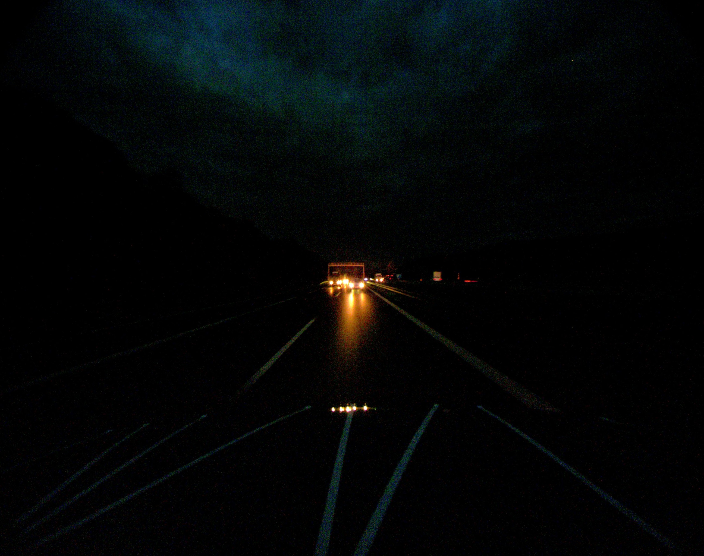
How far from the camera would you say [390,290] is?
24379 mm

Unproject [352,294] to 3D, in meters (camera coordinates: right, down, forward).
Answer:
(-0.03, 1.34, 23.55)

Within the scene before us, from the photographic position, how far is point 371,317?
10181 mm

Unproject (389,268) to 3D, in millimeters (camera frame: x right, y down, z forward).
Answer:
(3351, -1169, 22996)

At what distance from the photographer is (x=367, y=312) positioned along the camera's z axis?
11.9m

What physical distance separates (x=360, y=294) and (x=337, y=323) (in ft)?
50.9

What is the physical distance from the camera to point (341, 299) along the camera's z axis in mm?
19348

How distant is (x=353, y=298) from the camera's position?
19.5 metres

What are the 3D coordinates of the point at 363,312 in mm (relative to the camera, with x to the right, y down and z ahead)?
(465, 1505, 11835)

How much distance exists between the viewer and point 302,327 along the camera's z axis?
8.66 m

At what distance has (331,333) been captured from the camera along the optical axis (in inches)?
297

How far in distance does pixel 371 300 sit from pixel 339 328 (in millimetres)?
9737

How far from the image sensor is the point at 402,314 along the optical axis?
10.9m

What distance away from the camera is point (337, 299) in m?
19.4
